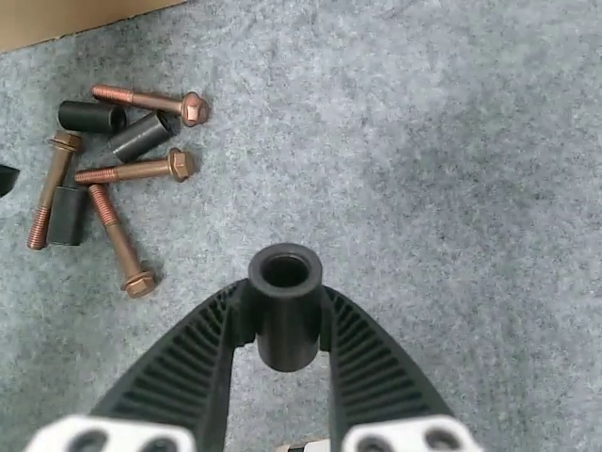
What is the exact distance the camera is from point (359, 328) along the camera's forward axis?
109 millimetres

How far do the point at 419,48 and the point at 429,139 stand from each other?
0.183 ft

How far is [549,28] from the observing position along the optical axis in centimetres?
24.9

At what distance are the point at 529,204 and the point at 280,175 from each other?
0.474ft

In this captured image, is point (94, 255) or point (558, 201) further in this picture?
point (94, 255)

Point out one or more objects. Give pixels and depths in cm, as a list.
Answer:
- black sleeve (288, 334): 11.7 cm

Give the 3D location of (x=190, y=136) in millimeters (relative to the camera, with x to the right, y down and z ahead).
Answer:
(-74, -56, 264)

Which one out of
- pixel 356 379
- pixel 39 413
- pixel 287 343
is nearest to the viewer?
pixel 356 379

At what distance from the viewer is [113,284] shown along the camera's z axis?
10.32 inches

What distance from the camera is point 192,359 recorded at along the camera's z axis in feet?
0.310

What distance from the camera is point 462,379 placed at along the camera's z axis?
239 millimetres

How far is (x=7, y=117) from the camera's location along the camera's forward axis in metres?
0.277

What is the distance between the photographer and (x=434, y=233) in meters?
0.246

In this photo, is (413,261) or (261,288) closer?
(261,288)

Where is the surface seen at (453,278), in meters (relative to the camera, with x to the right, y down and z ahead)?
(0.082, 0.030, 0.244)

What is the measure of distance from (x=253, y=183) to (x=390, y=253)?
0.093m

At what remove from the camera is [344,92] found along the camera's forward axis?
0.257m
